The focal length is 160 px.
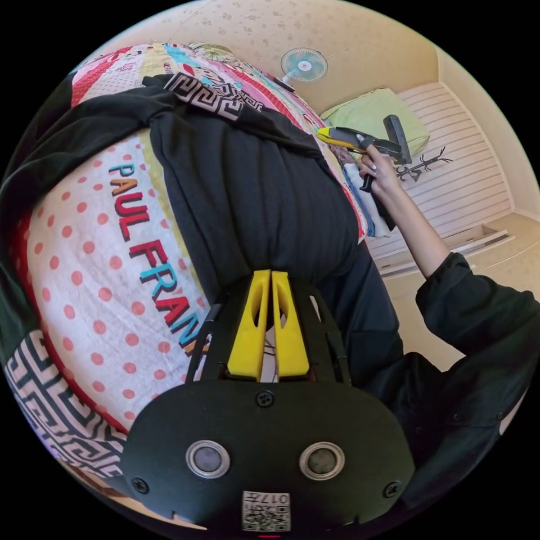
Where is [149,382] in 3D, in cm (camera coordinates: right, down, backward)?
(-8.8, 7.6, -7.7)

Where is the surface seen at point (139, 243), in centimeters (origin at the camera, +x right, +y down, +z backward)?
(-9.1, -2.2, -8.5)

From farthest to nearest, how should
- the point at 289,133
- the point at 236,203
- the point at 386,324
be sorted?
the point at 386,324 → the point at 289,133 → the point at 236,203

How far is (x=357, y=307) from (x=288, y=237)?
1.127 ft

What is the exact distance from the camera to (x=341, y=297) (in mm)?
448

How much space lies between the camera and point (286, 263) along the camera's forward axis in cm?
18.4

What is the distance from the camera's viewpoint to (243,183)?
0.514ft

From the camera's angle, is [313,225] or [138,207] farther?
[313,225]

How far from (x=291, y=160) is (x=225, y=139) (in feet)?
0.497

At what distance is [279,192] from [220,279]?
0.472 ft

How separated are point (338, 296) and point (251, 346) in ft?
1.433

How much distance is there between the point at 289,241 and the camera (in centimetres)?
18.6

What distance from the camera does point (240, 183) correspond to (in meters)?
0.154

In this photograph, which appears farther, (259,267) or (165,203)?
(259,267)

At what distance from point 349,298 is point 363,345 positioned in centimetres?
13.9

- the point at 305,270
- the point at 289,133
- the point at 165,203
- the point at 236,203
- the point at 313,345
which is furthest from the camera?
the point at 289,133

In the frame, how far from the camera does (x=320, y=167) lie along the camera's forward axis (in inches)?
14.27

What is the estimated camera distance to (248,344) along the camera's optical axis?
0.071m

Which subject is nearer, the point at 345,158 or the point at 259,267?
the point at 259,267

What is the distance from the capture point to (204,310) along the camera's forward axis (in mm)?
119

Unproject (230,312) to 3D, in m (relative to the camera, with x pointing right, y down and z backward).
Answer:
(-0.024, 0.021, -0.087)

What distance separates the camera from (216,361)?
0.203ft

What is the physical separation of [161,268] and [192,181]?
0.235 ft
